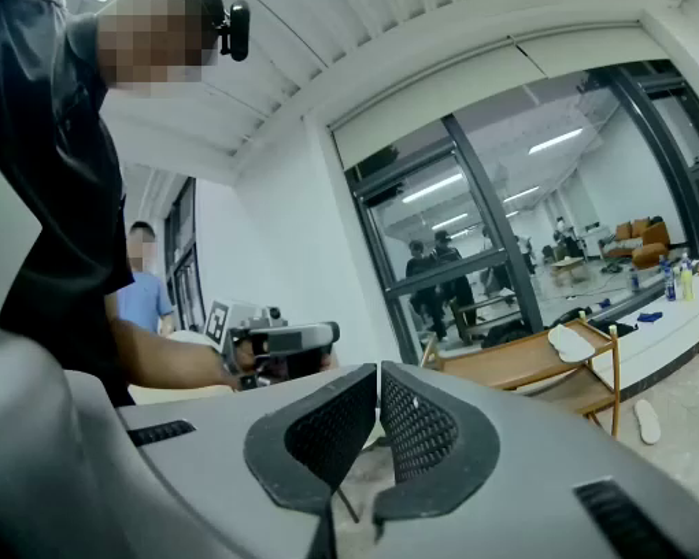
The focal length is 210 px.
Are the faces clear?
No, the faces of the people at the left are pixelated.
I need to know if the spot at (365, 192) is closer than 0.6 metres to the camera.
no
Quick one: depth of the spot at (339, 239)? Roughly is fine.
1.3 metres
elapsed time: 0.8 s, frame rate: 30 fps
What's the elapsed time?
The elapsed time is 0.8 s.
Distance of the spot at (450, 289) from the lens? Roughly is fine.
1.4 metres
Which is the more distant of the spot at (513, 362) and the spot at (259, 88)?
the spot at (259, 88)
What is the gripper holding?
Nothing; its dark textured jaws appear empty.
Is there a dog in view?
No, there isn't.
